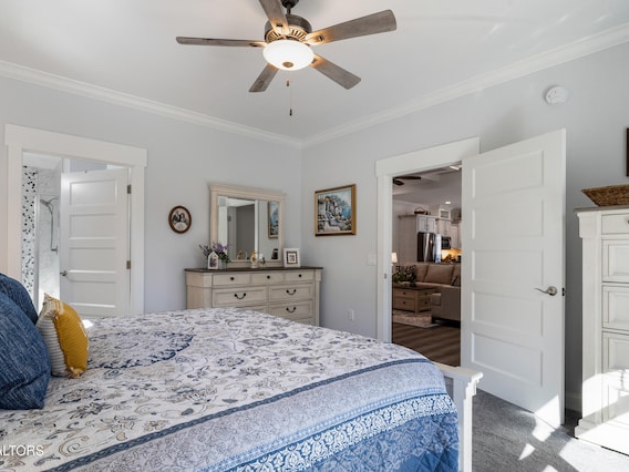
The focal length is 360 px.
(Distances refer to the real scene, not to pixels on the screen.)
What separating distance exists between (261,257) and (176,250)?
1.08 meters

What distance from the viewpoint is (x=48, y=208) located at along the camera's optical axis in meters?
5.27

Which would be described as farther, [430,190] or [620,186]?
[430,190]

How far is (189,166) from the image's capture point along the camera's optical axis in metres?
3.95

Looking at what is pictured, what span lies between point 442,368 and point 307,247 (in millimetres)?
3436

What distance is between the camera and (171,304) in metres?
3.76

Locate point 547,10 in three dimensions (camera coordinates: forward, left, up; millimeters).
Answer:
(2301, -1426, 1383)

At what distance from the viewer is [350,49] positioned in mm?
2686

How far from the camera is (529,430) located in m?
2.37

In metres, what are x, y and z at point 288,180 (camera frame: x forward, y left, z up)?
(4.89, 0.36, 0.75)

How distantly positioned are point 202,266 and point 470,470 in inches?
126

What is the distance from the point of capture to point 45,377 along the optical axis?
102 cm

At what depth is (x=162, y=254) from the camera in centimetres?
372

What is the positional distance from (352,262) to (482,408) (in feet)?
6.69

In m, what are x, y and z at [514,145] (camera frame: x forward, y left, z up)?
(2.79, -1.49, 0.67)

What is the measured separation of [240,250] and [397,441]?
343 centimetres

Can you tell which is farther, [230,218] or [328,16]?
[230,218]

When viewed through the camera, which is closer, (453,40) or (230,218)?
(453,40)

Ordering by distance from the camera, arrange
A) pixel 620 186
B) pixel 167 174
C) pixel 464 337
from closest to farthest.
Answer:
1. pixel 620 186
2. pixel 464 337
3. pixel 167 174

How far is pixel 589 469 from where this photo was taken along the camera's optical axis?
6.42ft

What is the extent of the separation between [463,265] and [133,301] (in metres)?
3.10

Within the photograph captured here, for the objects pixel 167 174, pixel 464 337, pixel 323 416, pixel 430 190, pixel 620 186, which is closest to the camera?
pixel 323 416

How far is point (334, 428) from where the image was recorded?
1.04 m
